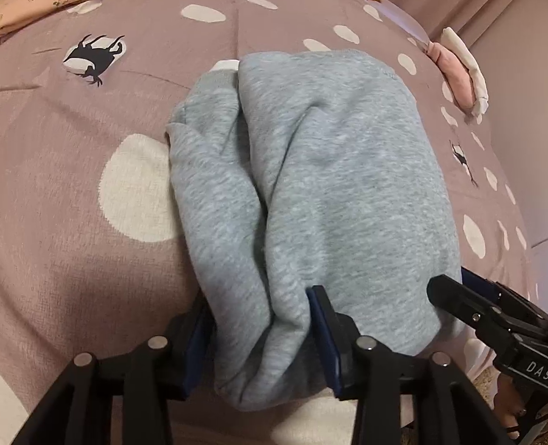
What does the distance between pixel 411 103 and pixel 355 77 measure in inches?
2.19

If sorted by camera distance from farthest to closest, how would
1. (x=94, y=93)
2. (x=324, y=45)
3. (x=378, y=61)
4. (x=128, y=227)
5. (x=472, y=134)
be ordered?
(x=472, y=134) → (x=324, y=45) → (x=378, y=61) → (x=94, y=93) → (x=128, y=227)

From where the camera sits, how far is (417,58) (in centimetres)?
54.5

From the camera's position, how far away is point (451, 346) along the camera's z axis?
0.603 feet

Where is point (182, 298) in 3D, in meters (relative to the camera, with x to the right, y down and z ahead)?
(-0.044, 0.037, 0.117)

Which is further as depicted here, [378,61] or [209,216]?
[378,61]

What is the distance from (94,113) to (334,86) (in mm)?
162

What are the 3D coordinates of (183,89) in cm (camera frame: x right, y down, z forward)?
(-7.4, -11.0, 18.6)

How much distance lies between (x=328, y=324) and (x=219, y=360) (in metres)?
0.048

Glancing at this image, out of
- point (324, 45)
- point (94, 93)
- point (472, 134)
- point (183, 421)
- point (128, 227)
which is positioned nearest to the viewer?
point (183, 421)

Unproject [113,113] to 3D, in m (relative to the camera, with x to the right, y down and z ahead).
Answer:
(-0.110, -0.076, 0.144)

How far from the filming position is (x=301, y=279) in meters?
0.106

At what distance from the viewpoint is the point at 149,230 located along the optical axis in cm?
12.5

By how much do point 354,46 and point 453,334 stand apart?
53.7 centimetres

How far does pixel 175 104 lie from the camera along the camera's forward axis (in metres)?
0.174

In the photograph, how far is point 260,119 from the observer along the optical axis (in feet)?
0.425

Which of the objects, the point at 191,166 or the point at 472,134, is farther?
the point at 472,134

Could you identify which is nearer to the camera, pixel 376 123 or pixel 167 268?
pixel 167 268

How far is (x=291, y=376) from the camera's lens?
9.5cm

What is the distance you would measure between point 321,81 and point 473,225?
0.322 metres

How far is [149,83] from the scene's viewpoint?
175mm

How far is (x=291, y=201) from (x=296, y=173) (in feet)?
0.046

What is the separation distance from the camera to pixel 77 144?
0.411 feet
